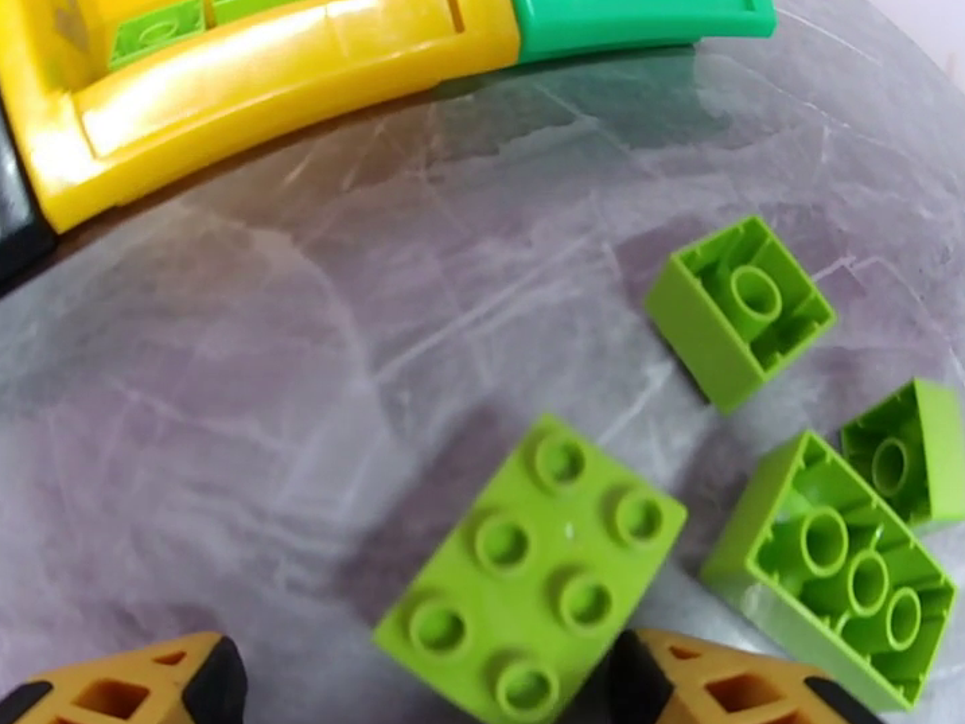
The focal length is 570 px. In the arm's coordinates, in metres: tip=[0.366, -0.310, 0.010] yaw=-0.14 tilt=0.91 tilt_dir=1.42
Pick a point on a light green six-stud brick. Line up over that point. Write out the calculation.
Light green six-stud brick: pixel (532, 579)
Going straight down, the gripper lands at: (442, 660)
Error right in the image ≈ 0.013 m
Error up in the image ≈ 0.013 m
Image right, in the arm's axes = (cos(yaw), sin(yaw)) = (cos(-0.14), sin(-0.14)) = (0.990, -0.140)
Image up, in the arm's axes = (-sin(yaw), cos(yaw)) = (0.140, 0.990)
Move = error right * image right + error up * image up = 0.013 * (0.990, -0.140) + 0.013 * (0.140, 0.990) = (0.015, 0.011) m
Target = tip + move = (0.366, -0.310) + (0.015, 0.011) = (0.381, -0.299) m
Length of the move = sqrt(0.015^2 + 0.011^2) = 0.019 m
Lined up before moving (within 0.02 m)? 0.019 < 0.02, so yes
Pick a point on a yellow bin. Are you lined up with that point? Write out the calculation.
Yellow bin: pixel (256, 74)
Going straight down, the gripper lands at: (442, 660)
Error right in the image ≈ -0.041 m
Error up in the image ≈ 0.110 m
Image right, in the arm's axes = (cos(yaw), sin(yaw)) = (cos(-0.14), sin(-0.14)) = (0.990, -0.140)
Image up, in the arm's axes = (-sin(yaw), cos(yaw)) = (0.140, 0.990)
Move = error right * image right + error up * image up = -0.041 * (0.990, -0.140) + 0.110 * (0.140, 0.990) = (-0.025, 0.115) m
Target = tip + move = (0.366, -0.310) + (-0.025, 0.115) = (0.341, -0.195) m
Length of the move = sqrt((-0.025)^2 + 0.115^2) = 0.118 m
Lined up (within 0.02 m)? 0.118 >= 0.02, so no
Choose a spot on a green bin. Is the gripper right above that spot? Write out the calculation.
Green bin: pixel (634, 14)
Going straight down, the gripper lands at: (442, 660)
Error right in the image ≈ 0.055 m
Error up in the image ≈ 0.154 m
Image right, in the arm's axes = (cos(yaw), sin(yaw)) = (cos(-0.14), sin(-0.14)) = (0.990, -0.140)
Image up, in the arm's axes = (-sin(yaw), cos(yaw)) = (0.140, 0.990)
Move = error right * image right + error up * image up = 0.055 * (0.990, -0.140) + 0.154 * (0.140, 0.990) = (0.076, 0.145) m
Target = tip + move = (0.366, -0.310) + (0.076, 0.145) = (0.442, -0.165) m
Length of the move = sqrt(0.076^2 + 0.145^2) = 0.164 m
Lined up (within 0.02 m)? 0.164 >= 0.02, so no
